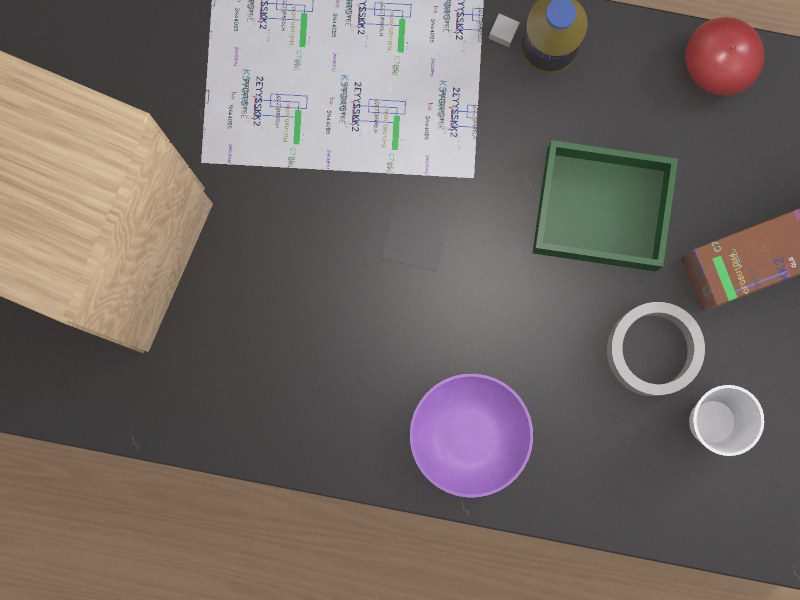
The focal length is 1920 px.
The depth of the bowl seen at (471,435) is 206 cm.
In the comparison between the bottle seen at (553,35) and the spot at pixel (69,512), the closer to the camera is the bottle seen at (553,35).
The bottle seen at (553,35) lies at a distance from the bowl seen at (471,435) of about 43 cm.
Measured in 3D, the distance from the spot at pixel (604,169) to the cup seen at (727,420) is 30 cm.
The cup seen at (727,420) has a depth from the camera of 206 cm.
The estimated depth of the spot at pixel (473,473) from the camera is 205 cm.
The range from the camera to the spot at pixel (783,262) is 198 cm.
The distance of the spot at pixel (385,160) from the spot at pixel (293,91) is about 13 cm.
